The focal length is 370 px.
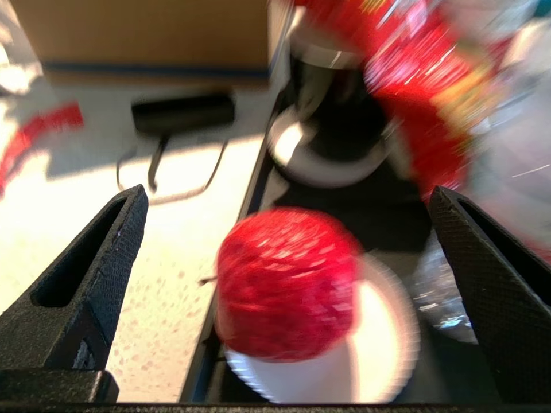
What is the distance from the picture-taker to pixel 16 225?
294 mm

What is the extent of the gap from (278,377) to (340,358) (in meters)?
0.04

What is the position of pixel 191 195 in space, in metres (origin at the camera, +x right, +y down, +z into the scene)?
(-0.072, -0.010, 0.317)

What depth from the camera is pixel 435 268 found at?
0.23 m

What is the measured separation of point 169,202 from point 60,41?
9.76 inches

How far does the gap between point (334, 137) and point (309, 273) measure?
20.3cm

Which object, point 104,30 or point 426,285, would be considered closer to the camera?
point 426,285

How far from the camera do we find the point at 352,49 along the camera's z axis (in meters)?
0.29

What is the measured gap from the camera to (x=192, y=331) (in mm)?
235

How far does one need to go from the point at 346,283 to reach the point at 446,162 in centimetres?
14.3

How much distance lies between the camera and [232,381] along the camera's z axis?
0.697 feet

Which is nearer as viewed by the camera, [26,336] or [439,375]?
[26,336]

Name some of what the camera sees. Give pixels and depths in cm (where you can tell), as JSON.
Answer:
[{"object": "clear bottle", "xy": [550, 131]}, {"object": "red snack bag", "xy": [419, 85], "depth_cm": 28.3}, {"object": "desk", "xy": [35, 241], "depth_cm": 28.3}, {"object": "black tray", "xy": [381, 218]}, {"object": "saucer", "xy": [326, 131]}, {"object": "small white plate", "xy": [379, 355], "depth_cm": 22.0}]

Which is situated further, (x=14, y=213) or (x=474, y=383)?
(x=14, y=213)

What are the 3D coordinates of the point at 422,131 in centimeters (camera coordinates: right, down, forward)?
(10.8, -5.6, 28.1)

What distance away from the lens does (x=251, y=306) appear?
0.575 ft

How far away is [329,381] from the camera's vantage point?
0.21 m

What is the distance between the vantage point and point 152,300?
0.25 m
